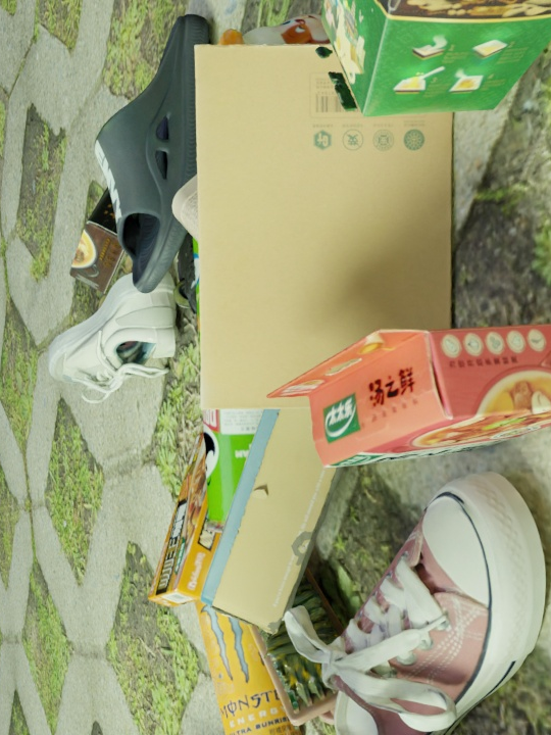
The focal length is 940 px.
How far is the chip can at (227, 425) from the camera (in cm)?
71.5
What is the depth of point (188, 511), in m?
0.769
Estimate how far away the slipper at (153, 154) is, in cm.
78.6
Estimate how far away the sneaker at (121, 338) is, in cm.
97.5
